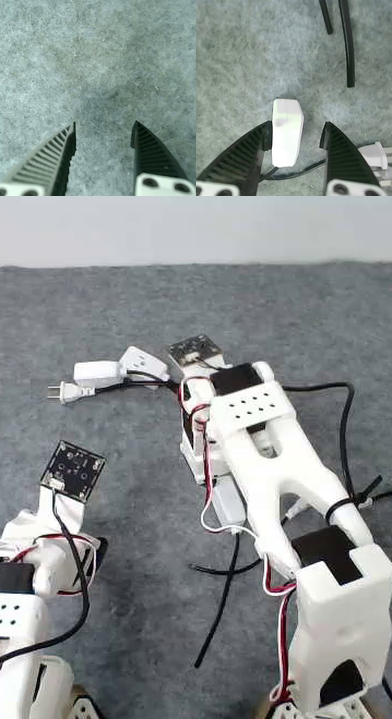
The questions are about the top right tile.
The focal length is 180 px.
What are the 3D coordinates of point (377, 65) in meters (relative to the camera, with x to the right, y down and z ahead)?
(0.062, -0.024, 0.144)

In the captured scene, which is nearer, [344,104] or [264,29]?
[264,29]

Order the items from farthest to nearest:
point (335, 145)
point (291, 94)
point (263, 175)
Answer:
point (263, 175), point (291, 94), point (335, 145)

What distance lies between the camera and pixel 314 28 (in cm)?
13.1

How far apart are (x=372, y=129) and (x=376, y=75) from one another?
4.9 centimetres

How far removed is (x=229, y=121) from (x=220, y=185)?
91 millimetres

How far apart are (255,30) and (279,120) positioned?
65 mm

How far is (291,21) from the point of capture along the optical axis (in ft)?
0.421

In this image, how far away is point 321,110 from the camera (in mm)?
158

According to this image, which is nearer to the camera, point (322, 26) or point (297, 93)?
point (322, 26)

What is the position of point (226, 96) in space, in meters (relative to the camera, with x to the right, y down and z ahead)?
(-0.055, -0.001, 0.150)

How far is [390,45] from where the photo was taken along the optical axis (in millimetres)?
138

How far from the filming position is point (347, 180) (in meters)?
0.082

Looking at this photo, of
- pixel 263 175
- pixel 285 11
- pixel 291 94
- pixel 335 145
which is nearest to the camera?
pixel 335 145

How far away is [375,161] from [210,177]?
0.134m

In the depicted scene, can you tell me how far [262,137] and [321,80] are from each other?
0.218ft

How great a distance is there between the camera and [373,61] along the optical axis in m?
0.142

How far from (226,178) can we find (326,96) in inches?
3.87

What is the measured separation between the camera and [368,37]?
135 mm

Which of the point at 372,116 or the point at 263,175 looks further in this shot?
the point at 263,175

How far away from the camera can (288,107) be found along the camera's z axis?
127 mm

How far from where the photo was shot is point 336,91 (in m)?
0.151

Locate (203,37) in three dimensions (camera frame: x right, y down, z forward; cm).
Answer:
(-6.5, -4.3, 13.0)
